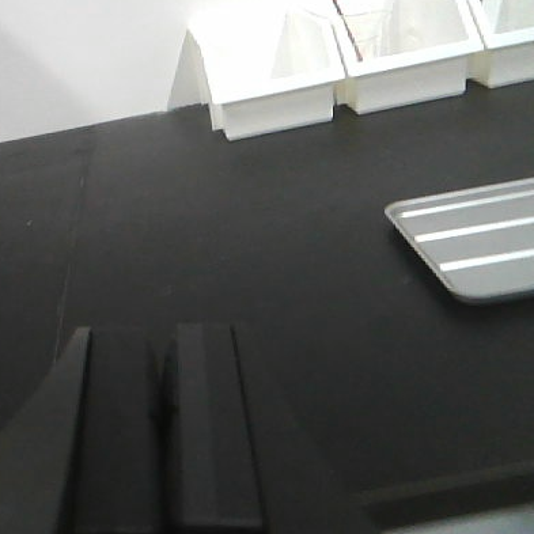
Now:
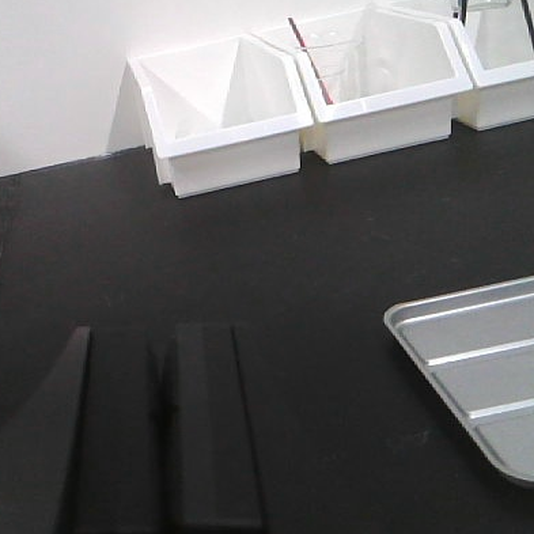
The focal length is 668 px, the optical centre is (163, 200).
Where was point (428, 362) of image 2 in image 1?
[415, 237]
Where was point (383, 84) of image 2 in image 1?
[411, 50]
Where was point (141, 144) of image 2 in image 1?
[198, 102]
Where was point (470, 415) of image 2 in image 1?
[440, 266]
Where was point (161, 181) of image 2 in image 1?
[214, 127]
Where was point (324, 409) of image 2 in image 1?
[335, 267]
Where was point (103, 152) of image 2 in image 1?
[165, 108]
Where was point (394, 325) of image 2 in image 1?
[394, 216]
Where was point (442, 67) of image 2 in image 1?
[458, 31]
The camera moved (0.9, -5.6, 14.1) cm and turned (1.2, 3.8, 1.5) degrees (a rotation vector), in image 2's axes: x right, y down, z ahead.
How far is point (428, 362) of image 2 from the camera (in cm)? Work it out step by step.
Same point in image 1: (415, 237)
Lens distortion: small
Corrected for the turn = (415, 237) rotated by (-1.2, -3.8, -1.5) degrees = (367, 244)
Shift in y = 244 − 362 = -118 px
Pixels from centre = 244 − 200 = 44 px
Depth = (focal length × move down − pixels from centre × move ahead) / shift = (668 × (-5.6) − 44 × 14.1) / (-118) = (-3740.8 − 620.4) / (-118) = -4361.2 / (-118) = 37.0 cm
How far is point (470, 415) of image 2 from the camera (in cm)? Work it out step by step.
Same point in image 1: (440, 266)
Lens distortion: small
Corrected for the turn = (440, 266) rotated by (-1.2, -3.8, -1.5) degrees = (392, 272)
Shift in y = 272 − 415 = -143 px
Pixels from centre = 272 − 200 = 72 px
Depth = (focal length × move down − pixels from centre × move ahead) / shift = (668 × (-5.6) − 72 × 14.1) / (-143) = (-3740.8 − 1015.2) / (-143) = -4756 / (-143) = 33.3 cm
